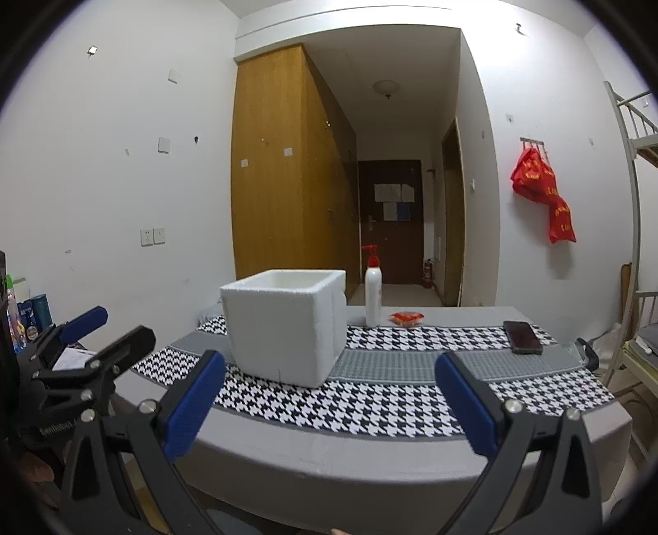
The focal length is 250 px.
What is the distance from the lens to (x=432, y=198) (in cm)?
366.1

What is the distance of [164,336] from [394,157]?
3.944 metres

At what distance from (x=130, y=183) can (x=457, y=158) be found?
294.9 centimetres

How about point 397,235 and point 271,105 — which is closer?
point 271,105

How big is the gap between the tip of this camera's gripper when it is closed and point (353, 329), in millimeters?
492

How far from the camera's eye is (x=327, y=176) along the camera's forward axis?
218.0 centimetres

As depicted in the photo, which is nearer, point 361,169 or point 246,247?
point 246,247

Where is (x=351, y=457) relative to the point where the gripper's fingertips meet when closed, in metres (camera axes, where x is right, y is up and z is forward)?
(0.024, -0.168, 0.107)

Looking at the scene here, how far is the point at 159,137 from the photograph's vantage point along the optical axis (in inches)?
39.58

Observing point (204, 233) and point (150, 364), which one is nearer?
point (150, 364)

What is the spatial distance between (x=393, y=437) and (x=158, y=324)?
4.423ft

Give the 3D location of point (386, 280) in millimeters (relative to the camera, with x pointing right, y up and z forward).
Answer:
(953, -2, 4137)

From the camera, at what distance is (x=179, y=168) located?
120.8 cm

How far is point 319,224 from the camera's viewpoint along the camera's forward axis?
6.619 feet

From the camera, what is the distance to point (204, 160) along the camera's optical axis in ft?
4.627

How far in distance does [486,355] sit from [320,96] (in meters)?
2.383

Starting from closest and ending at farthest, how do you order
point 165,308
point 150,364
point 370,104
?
point 150,364 → point 165,308 → point 370,104

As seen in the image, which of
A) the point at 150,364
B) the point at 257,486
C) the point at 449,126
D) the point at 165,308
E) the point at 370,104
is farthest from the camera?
the point at 370,104

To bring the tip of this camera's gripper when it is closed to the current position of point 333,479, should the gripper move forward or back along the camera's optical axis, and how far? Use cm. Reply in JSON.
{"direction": "forward", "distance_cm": 8.0}

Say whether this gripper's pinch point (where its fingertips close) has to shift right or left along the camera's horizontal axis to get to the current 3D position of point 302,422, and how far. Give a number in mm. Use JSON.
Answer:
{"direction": "left", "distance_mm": 39}

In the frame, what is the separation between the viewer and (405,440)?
25.5 centimetres

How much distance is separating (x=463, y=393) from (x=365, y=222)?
13.480 feet

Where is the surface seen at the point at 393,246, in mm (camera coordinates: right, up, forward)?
(1046, 542, 4000)

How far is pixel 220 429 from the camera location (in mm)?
276

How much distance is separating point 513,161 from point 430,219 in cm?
268.7

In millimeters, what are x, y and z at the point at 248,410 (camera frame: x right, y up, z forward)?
(-120, -192, 323)

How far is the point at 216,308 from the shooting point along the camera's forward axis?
1511mm
